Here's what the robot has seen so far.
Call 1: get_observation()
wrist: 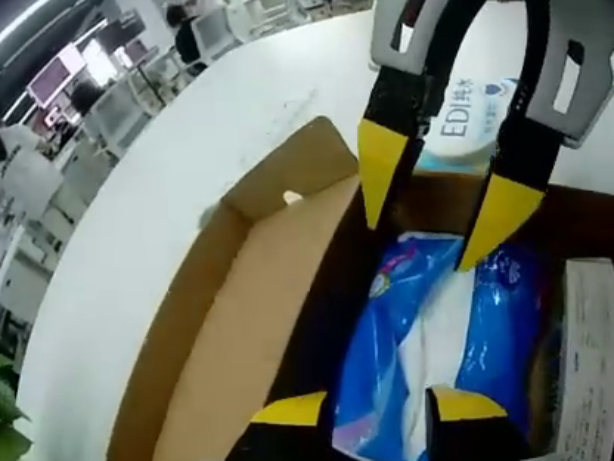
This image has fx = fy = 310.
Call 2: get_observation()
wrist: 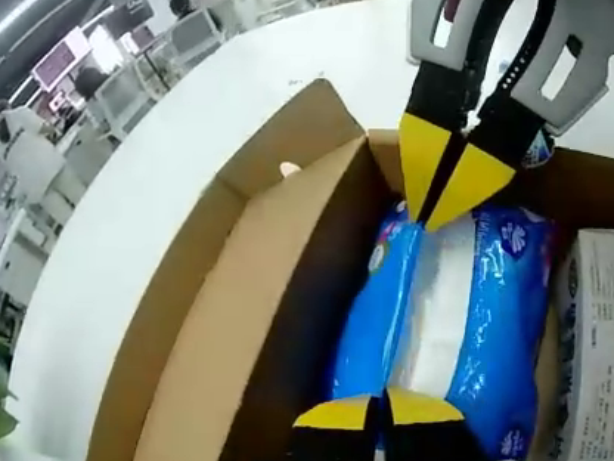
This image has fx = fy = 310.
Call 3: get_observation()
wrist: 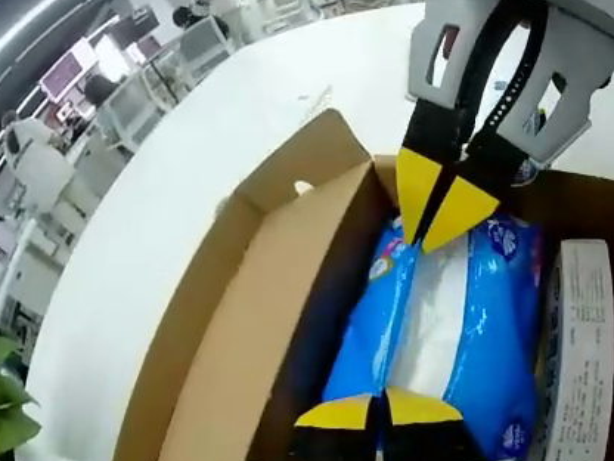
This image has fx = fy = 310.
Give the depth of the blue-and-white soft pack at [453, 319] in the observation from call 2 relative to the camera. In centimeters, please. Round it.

11 centimetres

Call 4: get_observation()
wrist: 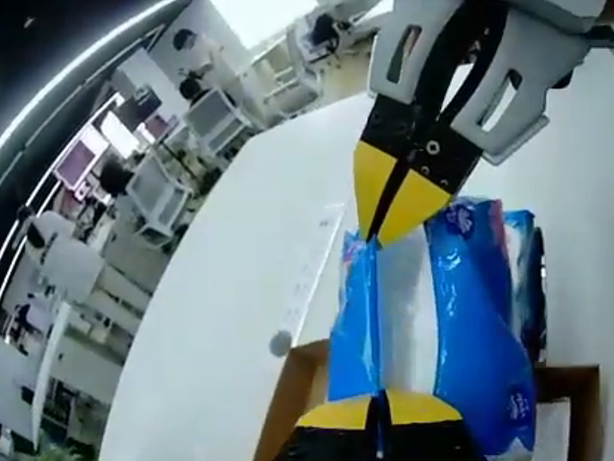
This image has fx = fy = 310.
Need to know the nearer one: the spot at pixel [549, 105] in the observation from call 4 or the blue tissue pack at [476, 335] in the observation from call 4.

the blue tissue pack at [476, 335] in the observation from call 4

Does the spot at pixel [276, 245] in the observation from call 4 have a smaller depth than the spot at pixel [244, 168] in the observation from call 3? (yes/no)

no

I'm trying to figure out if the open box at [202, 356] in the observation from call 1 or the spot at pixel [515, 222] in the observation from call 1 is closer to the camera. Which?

the spot at pixel [515, 222] in the observation from call 1

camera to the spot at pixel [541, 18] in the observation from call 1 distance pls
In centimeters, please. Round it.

6 centimetres

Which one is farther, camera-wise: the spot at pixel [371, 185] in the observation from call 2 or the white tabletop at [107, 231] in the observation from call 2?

the white tabletop at [107, 231] in the observation from call 2

